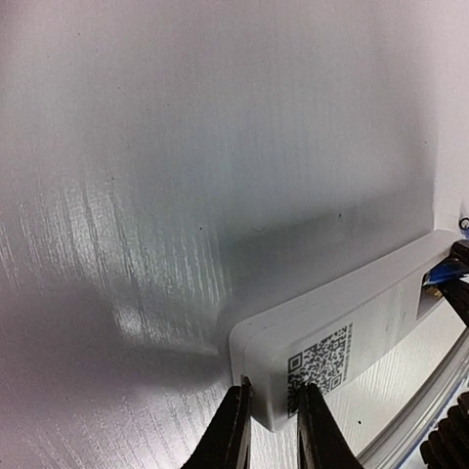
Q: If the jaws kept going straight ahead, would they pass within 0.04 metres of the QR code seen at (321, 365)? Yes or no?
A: Yes
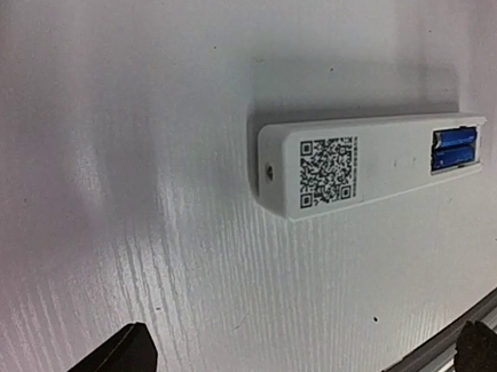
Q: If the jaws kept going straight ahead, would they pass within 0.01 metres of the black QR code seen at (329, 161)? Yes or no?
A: No
